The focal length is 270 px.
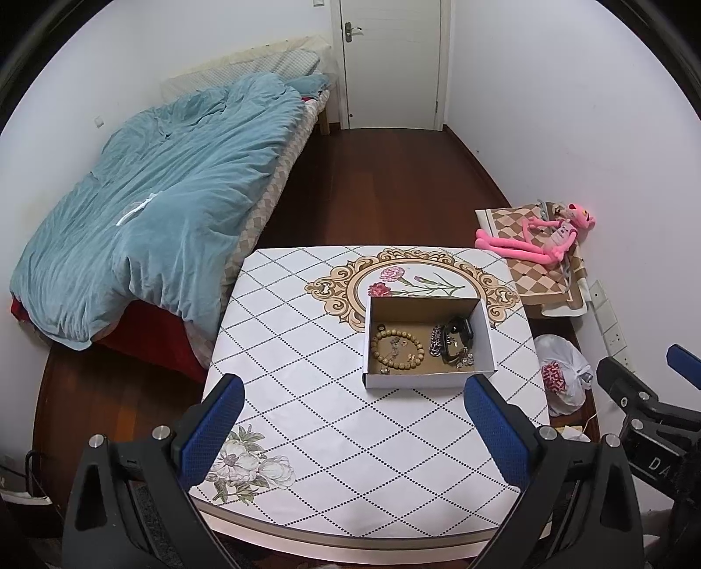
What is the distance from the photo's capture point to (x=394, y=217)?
1282mm

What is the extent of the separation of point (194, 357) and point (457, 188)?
155.9 centimetres

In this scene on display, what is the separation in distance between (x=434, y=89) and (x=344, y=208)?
4.955ft

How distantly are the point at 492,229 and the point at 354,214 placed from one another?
26.72 inches

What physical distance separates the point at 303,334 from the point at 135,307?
0.384m

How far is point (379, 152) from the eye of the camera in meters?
1.743

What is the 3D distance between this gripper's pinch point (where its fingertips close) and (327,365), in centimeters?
28.4

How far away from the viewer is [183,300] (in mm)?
400

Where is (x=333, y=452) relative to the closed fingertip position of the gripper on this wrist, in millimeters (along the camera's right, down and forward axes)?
(-25, 178, 195)

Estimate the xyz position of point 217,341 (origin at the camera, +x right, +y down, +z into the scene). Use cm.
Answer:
(-23.8, 7.9, 43.3)

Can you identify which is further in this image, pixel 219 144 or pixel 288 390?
pixel 219 144

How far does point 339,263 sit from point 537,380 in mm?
425

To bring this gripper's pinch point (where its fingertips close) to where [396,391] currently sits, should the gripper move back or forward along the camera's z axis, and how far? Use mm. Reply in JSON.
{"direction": "forward", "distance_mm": 243}

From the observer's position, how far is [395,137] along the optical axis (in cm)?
190.9

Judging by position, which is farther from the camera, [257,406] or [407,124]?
[407,124]

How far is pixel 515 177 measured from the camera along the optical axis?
1.109 m

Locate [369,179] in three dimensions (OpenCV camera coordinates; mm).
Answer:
(103, -707, 1505)

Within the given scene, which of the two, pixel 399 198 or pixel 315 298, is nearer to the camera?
pixel 315 298

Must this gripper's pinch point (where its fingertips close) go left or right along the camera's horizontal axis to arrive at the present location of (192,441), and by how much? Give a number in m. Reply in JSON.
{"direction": "left", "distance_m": 0.050}

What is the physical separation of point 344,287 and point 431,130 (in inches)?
89.06

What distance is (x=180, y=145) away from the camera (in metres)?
0.853

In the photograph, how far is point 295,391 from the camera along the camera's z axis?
38.0cm

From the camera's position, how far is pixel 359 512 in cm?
27.2

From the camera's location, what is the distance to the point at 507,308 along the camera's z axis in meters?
0.440

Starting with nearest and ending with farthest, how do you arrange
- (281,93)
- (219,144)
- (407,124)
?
1. (219,144)
2. (281,93)
3. (407,124)

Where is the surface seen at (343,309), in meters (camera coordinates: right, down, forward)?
(-0.014, 0.020, 0.461)

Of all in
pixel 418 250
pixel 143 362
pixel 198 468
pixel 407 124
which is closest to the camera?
pixel 198 468
